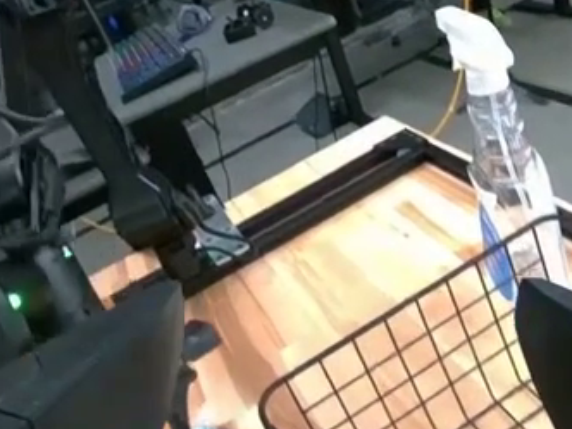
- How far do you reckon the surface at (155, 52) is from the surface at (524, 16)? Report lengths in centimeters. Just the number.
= 280.3
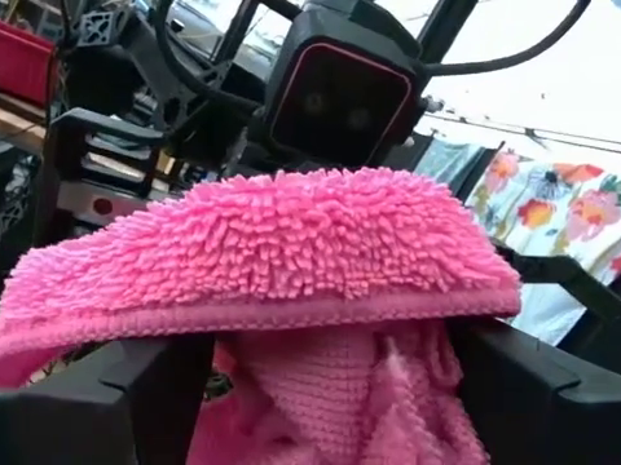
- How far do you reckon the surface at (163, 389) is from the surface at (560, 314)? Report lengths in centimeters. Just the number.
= 253.2
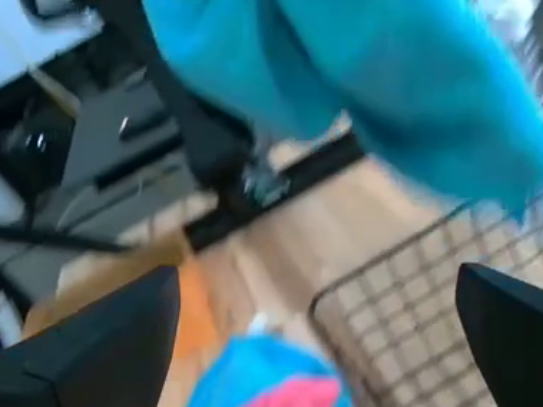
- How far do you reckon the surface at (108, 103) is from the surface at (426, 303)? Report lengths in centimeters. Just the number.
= 125.0
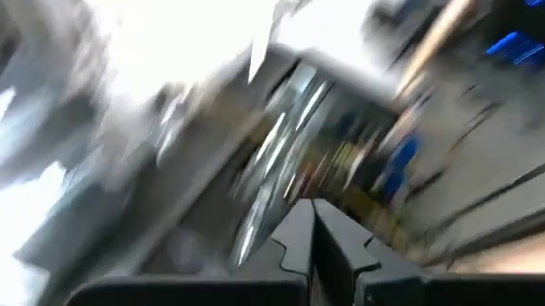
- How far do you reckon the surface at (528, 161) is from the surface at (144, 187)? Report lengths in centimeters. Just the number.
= 329.8
